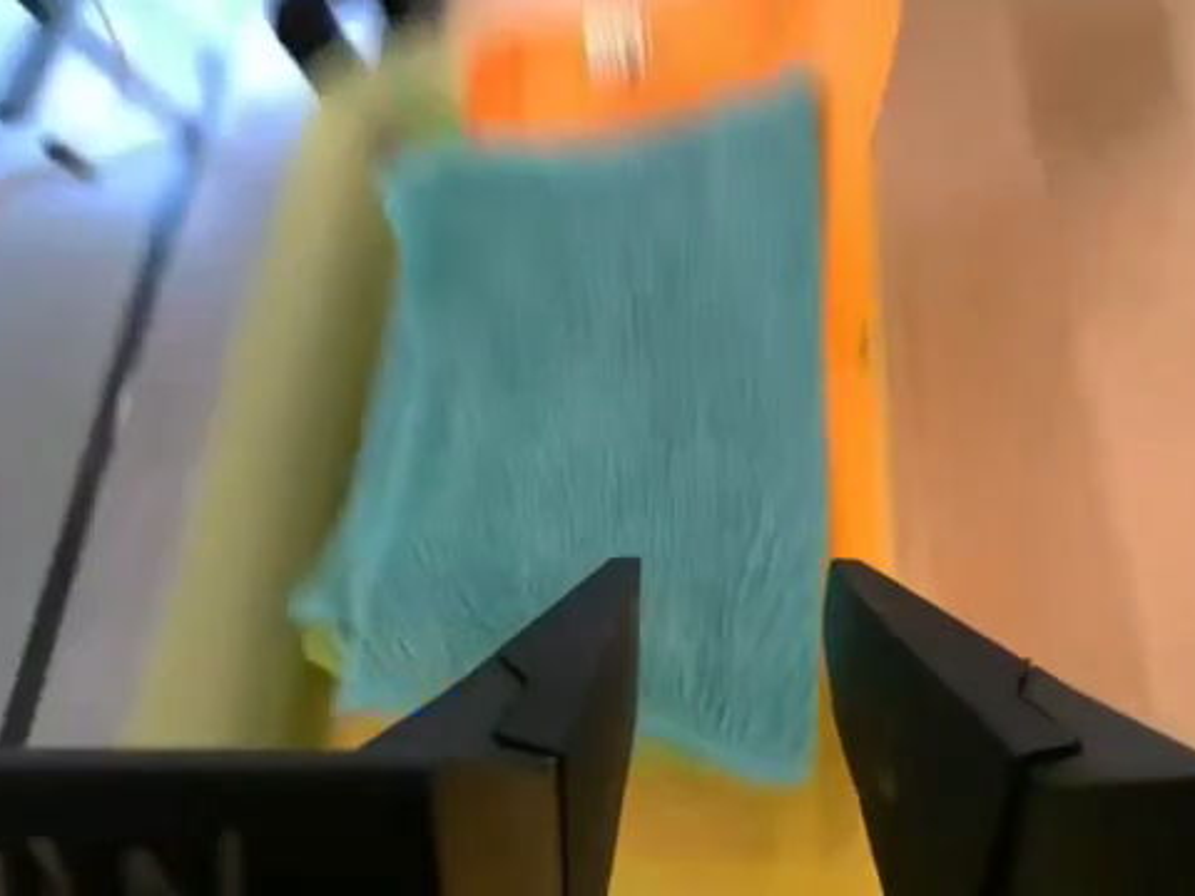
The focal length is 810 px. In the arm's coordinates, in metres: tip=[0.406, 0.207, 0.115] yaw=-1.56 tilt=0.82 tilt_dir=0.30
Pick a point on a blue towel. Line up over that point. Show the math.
Blue towel: at (596, 414)
Where the gripper would land: (812, 677)
Offset right in the image ~ -0.050 m
Offset up in the image ~ 0.070 m
Image right, in the arm's axes = (cos(yaw), sin(yaw)) = (cos(-1.56), sin(-1.56)) = (0.011, -1.000)
Image up, in the arm's axes = (-sin(yaw), cos(yaw)) = (1.000, 0.011)
Move = offset right * image right + offset up * image up = -0.050 * (0.011, -1.000) + 0.070 * (1.000, 0.011) = (0.069, 0.051) m
Goal = tip + move = (0.406, 0.207) + (0.069, 0.051) = (0.475, 0.258) m
Length of the move = sqrt(0.069**2 + 0.051**2) = 0.086 m
Lined up before the move (within 0.02 m)? 0.086 >= 0.02, so no
